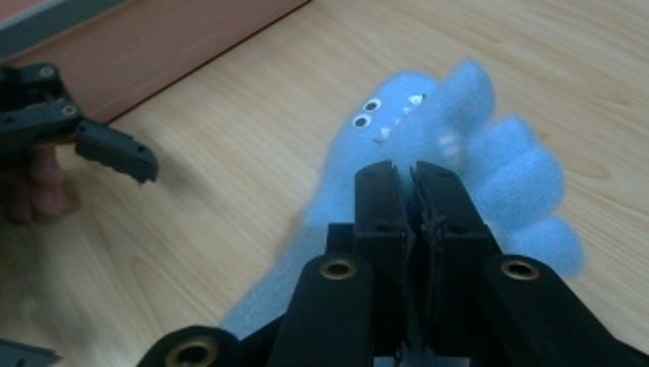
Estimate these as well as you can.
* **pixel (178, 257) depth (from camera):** 9.8 inches
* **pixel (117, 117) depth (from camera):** 12.3 inches
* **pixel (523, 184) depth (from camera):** 3.6 inches
